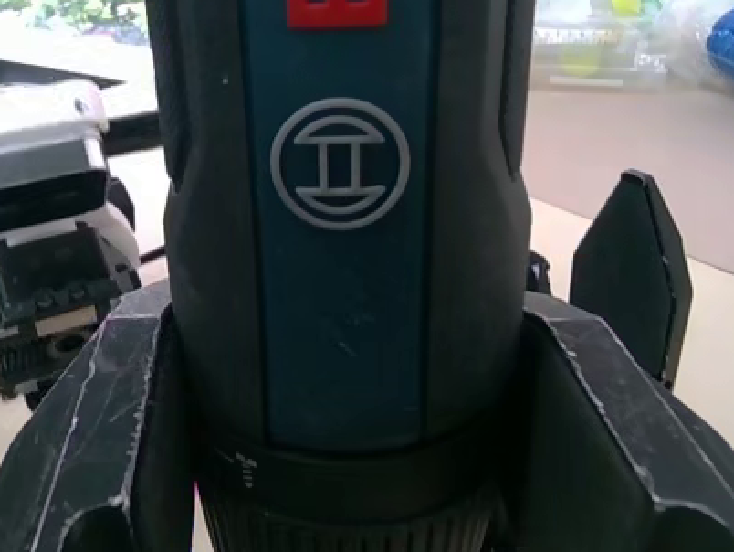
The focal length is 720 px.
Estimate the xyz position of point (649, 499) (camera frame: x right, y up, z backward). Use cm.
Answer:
(2.2, -1.8, -6.1)

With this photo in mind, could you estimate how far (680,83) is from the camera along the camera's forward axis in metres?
0.576

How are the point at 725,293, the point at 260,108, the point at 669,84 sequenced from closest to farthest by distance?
the point at 260,108, the point at 725,293, the point at 669,84

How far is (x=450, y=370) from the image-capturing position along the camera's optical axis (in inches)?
2.79

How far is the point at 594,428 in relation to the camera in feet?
0.217

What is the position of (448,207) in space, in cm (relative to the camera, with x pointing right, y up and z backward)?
(0.7, 0.6, -6.4)

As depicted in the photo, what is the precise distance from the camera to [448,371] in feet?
0.232

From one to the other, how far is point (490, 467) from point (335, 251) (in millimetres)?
34

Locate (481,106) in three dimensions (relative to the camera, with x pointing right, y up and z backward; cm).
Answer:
(1.0, 1.5, -6.2)

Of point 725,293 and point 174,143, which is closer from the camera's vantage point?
point 174,143

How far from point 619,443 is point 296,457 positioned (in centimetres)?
3.0

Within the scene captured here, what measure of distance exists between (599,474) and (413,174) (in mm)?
30

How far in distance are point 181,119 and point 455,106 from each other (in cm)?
2.4

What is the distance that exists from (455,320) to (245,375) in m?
0.021

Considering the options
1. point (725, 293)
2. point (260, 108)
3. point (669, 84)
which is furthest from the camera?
point (669, 84)

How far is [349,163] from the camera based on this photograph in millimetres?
61

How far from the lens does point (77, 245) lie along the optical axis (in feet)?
0.707

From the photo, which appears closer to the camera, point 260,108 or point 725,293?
point 260,108

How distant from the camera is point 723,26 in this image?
53.2cm

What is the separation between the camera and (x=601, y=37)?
1.913 ft

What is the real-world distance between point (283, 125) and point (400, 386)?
1.07 inches

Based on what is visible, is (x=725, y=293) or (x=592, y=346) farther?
(x=725, y=293)

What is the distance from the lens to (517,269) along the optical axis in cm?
7.2
